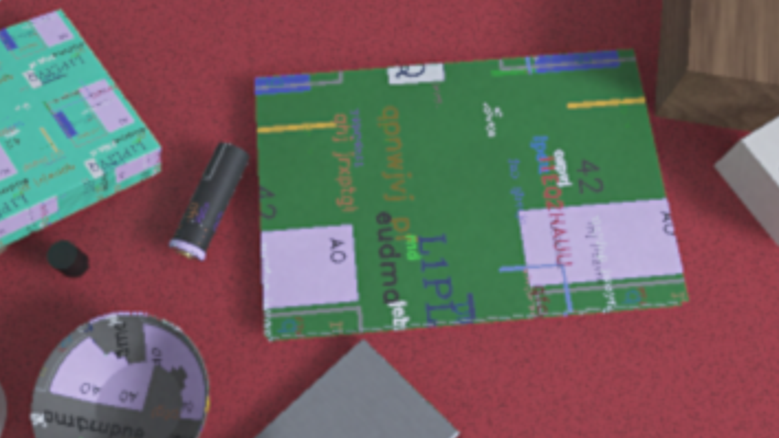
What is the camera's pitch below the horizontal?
71°.
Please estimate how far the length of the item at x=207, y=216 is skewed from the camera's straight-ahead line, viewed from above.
17°.
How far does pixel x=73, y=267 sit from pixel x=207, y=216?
0.08m.
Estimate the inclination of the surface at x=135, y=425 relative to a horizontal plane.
0°.
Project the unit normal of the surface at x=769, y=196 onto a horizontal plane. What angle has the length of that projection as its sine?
90°.
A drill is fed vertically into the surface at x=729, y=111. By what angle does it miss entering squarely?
90°.
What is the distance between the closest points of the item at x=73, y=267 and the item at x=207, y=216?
0.05m.
